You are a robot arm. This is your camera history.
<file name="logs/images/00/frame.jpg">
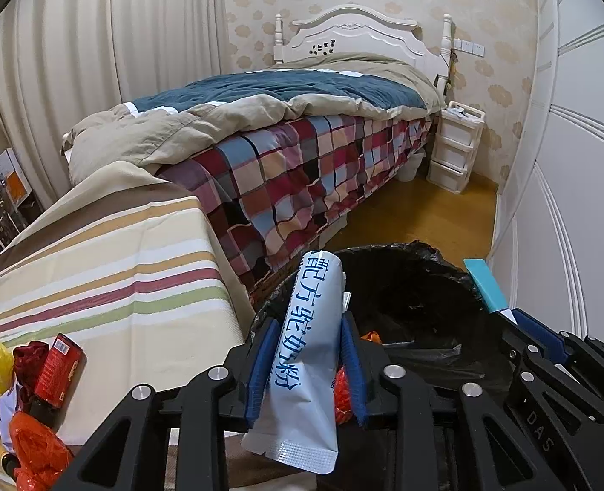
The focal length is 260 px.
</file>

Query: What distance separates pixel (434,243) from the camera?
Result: 45.3 in
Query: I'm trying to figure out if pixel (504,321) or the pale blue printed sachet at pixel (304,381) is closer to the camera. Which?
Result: The pale blue printed sachet at pixel (304,381)
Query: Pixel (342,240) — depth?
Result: 45.9 in
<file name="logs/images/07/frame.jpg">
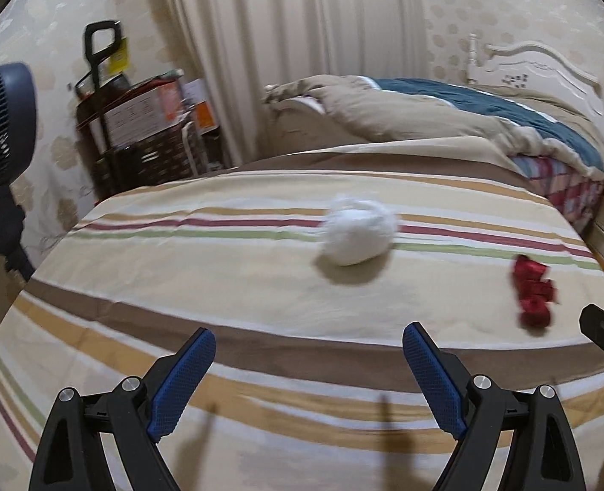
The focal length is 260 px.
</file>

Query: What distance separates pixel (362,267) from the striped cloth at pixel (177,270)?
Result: 6.3 in
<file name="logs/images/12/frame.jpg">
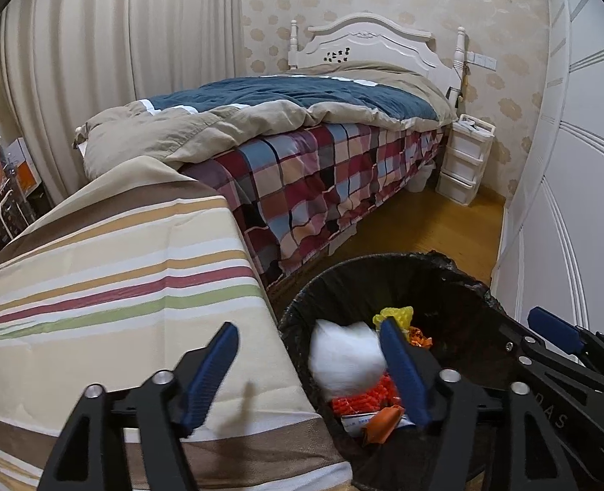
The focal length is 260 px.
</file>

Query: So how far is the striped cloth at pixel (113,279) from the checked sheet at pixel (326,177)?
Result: 22.2 in
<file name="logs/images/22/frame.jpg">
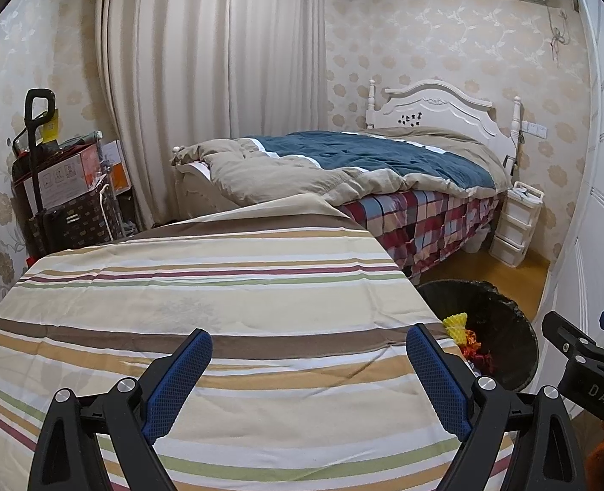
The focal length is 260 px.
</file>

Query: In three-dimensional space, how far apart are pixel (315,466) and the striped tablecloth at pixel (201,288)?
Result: 10.1 in
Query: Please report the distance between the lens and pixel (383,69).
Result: 85.7 in
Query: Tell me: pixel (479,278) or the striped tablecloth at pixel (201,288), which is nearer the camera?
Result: The striped tablecloth at pixel (201,288)
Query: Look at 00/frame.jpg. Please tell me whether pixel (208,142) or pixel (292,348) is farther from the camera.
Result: Pixel (208,142)
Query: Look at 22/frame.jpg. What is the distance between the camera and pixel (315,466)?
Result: 5.5 in
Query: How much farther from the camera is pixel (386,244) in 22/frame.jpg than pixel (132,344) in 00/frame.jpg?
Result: 24.4 in
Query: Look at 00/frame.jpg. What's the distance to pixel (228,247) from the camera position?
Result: 20.0 in
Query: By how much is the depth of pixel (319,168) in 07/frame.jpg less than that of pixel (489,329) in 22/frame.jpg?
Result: 2.9 in
